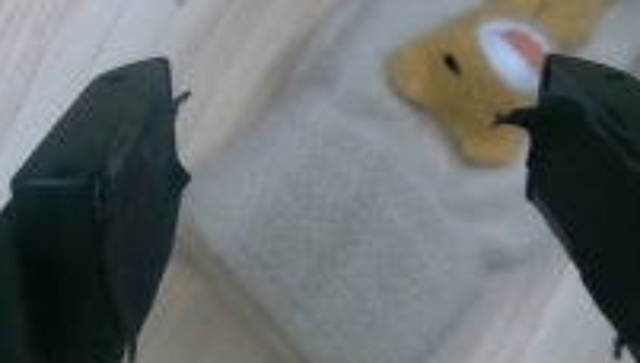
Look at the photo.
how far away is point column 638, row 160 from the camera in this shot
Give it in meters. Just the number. 0.079
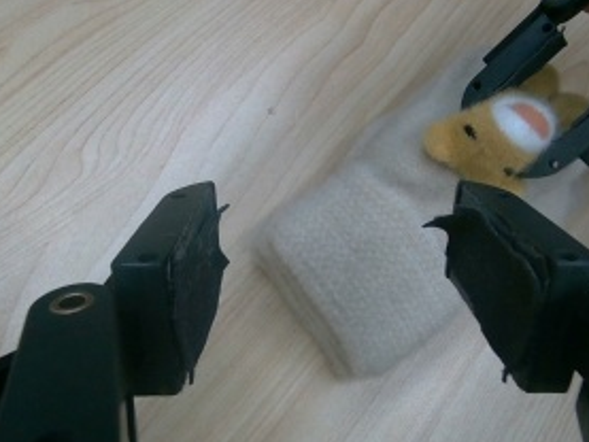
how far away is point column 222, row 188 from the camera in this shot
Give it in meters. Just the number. 0.220
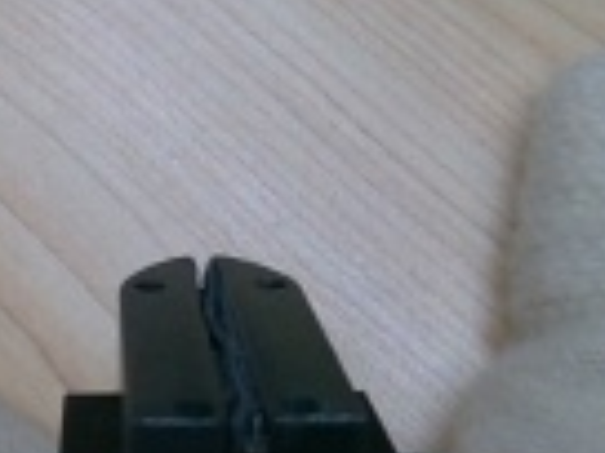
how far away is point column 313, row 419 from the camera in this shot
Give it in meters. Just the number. 0.075
